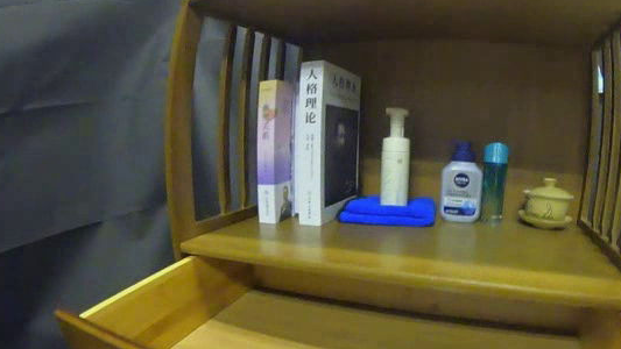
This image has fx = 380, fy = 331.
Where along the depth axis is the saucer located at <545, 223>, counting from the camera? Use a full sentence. The saucer located at <545, 223> appears at a camera distance of 0.49 m.
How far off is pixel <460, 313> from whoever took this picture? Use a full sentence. Judging by eye, pixel <460, 313> is 0.42 m from the camera.
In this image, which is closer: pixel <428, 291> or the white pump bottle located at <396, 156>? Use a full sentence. Between pixel <428, 291> and the white pump bottle located at <396, 156>, the lens is nearest to pixel <428, 291>.
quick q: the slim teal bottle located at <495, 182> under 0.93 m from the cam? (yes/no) yes
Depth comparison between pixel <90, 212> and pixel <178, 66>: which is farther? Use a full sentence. Comparing pixel <178, 66> and pixel <90, 212>, the more distant object is pixel <90, 212>.
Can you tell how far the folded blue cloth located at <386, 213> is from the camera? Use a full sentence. The folded blue cloth located at <386, 213> lies at roughly 0.53 m from the camera.
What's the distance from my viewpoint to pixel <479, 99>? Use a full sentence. The depth of pixel <479, 99> is 0.62 m.
